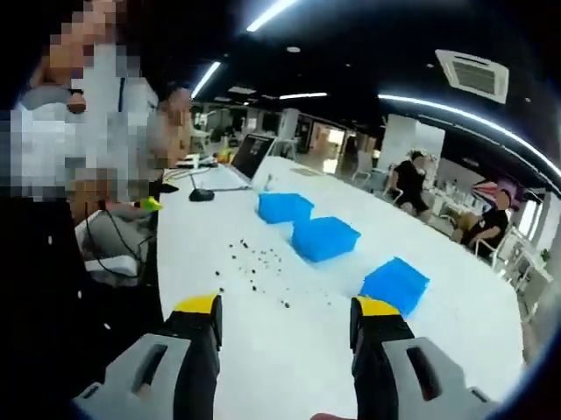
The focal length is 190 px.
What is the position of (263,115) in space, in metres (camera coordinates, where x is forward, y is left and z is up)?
(4.565, 0.593, 2.608)

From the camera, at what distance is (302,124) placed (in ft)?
15.156

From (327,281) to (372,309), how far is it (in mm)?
312

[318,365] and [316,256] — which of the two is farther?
[316,256]

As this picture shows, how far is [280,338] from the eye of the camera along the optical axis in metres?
0.237

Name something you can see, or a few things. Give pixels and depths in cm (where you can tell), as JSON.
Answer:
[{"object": "bins", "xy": [324, 240]}, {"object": "resistors", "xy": [253, 270], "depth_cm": 36.8}, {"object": "white table", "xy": [324, 351], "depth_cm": 22.1}]

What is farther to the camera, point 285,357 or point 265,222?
point 265,222

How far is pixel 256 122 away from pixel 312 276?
5040mm

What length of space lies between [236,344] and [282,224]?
1.313ft

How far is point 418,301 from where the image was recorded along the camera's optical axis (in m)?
0.260

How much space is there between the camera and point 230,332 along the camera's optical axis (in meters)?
0.230

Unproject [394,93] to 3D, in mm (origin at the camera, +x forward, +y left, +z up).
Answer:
(2772, -2264, 2461)

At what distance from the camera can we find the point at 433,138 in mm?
2764

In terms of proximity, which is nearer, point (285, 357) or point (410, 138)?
point (285, 357)

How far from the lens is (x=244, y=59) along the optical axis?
9.071 ft

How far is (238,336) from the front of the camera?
226mm

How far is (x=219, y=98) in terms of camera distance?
4.278 metres

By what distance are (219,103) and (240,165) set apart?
468.9 cm
